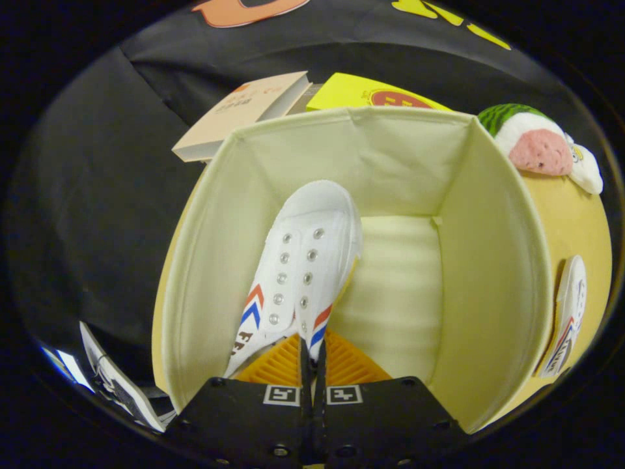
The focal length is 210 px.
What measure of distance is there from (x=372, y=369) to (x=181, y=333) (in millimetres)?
115

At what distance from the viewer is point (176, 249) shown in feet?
0.36

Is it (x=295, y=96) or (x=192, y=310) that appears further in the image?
(x=295, y=96)

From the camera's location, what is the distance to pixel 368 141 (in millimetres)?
140

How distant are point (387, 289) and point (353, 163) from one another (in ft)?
0.48

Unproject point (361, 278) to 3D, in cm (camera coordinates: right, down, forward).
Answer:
(5.2, 5.4, 21.6)

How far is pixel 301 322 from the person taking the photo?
123 mm

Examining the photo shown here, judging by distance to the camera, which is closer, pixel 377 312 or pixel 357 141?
pixel 357 141

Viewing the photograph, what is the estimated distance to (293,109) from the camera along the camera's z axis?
0.928ft

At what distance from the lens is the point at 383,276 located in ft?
0.69

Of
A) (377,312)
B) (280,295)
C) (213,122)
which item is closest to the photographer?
(280,295)

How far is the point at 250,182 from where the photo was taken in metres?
0.17

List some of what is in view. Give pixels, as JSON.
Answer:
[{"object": "opened box", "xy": [501, 215]}, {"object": "counter", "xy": [578, 222]}]

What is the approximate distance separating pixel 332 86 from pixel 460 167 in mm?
233

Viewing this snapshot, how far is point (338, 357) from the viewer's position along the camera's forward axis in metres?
0.10

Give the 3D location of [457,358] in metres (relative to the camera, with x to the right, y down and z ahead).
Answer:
(0.125, 0.123, 0.115)

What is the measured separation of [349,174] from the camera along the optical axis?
178 millimetres

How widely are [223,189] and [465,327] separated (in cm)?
23.1
